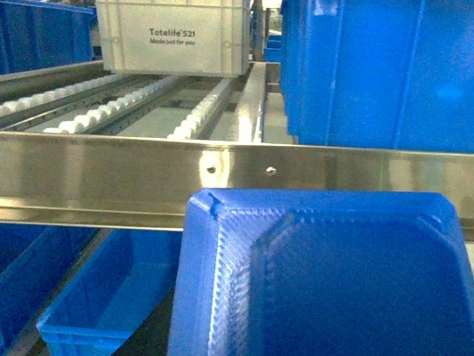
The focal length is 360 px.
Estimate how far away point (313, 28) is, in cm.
30.3
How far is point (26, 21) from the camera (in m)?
0.830
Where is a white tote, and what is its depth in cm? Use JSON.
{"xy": [173, 28], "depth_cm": 91.7}
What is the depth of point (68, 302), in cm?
68.4
